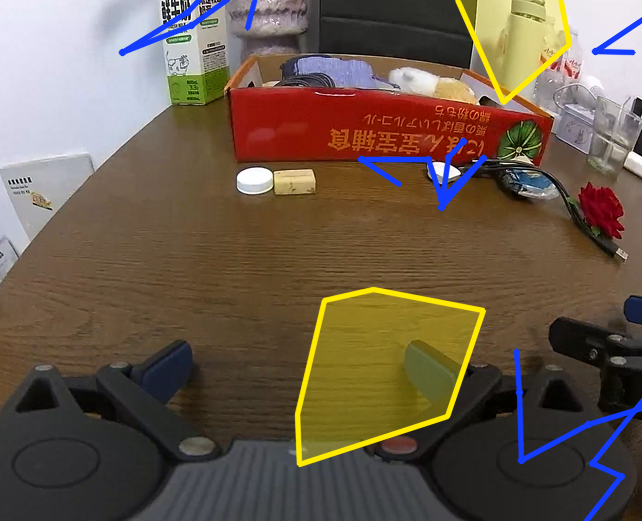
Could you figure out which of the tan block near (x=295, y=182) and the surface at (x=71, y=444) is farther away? The tan block near (x=295, y=182) is further away.
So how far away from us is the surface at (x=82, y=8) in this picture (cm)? The camera is 45.8 cm from the surface at (x=82, y=8).
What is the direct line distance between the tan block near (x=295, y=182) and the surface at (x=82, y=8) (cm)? Looks like 72.0 cm.
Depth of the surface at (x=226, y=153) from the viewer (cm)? Around 31.6 cm.
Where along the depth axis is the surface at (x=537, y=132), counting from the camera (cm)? 28.6 cm, roughly.
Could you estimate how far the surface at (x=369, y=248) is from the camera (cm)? That's 21.6 cm.
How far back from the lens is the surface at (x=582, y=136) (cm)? The camera is 41.8 cm from the surface at (x=582, y=136).
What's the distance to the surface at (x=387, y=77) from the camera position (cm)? About 44.7 cm from the camera.
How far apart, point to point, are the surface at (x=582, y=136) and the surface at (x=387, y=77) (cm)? roughly 33.8 cm
